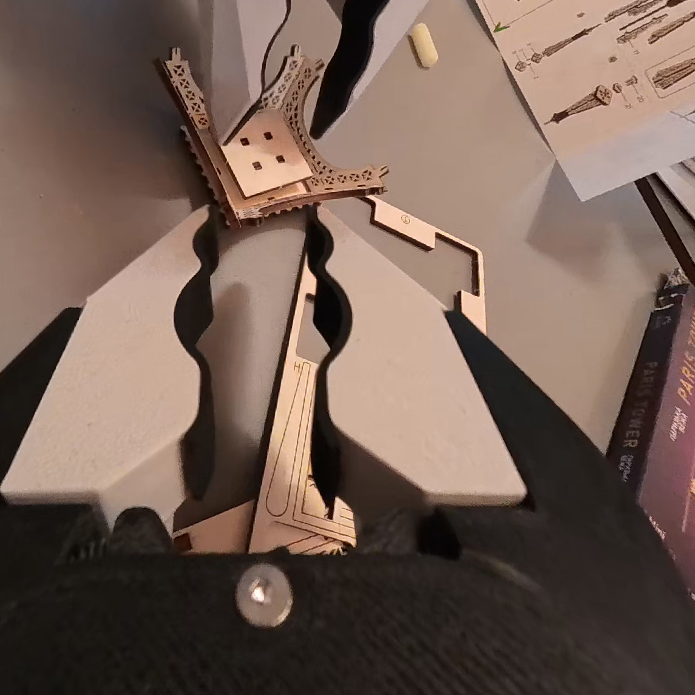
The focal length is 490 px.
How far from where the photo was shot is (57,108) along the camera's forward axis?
14.7 cm

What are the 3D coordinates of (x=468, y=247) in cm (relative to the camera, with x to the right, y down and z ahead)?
(5.6, -5.0, 24.4)

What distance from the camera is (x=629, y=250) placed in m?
0.33

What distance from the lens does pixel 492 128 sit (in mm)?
295

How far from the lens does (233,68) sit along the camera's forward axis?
0.423 feet

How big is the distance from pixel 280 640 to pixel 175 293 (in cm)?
6.1

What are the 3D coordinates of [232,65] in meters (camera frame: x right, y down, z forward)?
(-0.034, -0.083, 0.128)

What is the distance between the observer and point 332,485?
0.273ft

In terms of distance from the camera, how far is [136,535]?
0.195 feet

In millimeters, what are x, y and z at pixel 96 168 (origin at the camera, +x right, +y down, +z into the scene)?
(-88, -62, 151)

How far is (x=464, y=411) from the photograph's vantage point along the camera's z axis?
8.1 cm

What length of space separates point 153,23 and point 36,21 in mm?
48

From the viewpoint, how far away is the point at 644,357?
0.29m

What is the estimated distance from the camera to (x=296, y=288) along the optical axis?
18.6 centimetres
